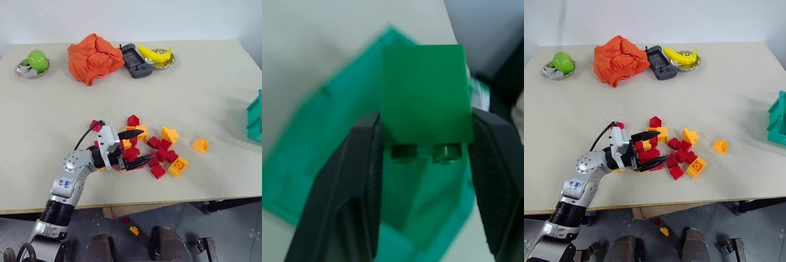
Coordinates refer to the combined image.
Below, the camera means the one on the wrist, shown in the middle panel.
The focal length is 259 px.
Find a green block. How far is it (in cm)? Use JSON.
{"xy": [426, 94], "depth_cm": 9.1}
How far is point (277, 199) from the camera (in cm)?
14.2
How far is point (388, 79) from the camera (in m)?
0.093
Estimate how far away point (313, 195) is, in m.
0.060
